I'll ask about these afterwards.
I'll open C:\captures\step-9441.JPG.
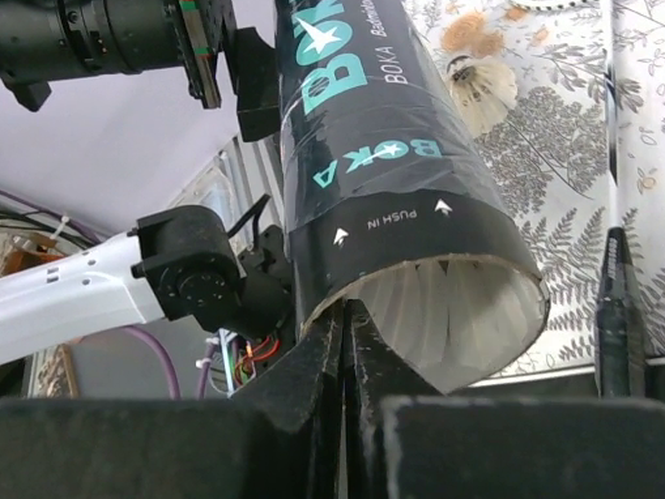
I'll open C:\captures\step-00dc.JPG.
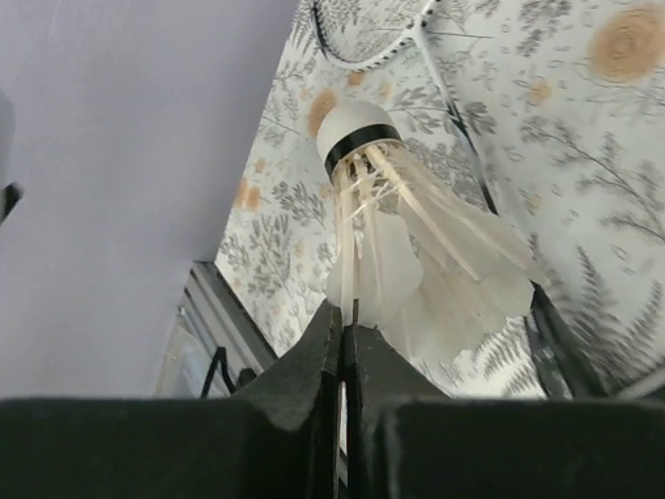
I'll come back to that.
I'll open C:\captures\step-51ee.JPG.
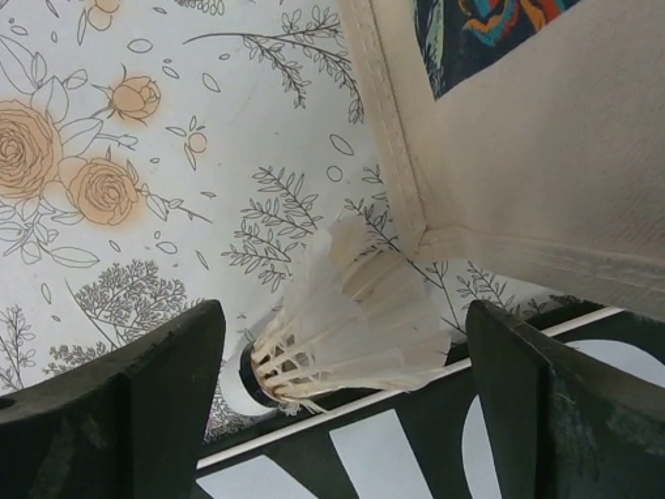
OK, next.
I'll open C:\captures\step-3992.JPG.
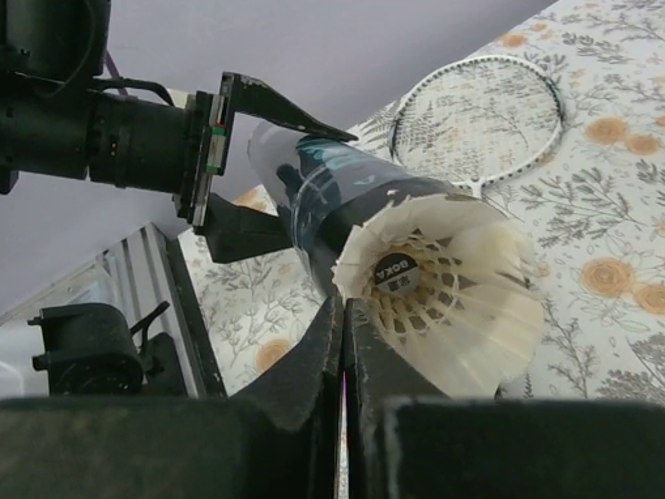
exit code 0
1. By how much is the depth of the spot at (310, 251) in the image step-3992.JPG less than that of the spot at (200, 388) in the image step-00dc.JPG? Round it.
43 cm.
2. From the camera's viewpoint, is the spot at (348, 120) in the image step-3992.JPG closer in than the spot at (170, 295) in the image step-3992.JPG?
No.
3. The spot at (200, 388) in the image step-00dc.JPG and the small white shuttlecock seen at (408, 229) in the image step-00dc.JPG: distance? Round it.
55 cm.
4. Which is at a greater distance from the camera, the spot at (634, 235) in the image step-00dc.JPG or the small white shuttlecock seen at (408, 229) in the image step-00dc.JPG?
The spot at (634, 235) in the image step-00dc.JPG.
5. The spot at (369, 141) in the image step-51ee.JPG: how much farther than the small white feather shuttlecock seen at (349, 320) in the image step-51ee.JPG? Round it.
5 cm.
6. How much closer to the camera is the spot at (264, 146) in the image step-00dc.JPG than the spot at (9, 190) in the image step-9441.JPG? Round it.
10 cm.
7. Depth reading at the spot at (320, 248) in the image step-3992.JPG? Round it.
19 cm.
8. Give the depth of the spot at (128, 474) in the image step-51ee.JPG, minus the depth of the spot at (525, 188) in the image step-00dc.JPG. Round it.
-21 cm.
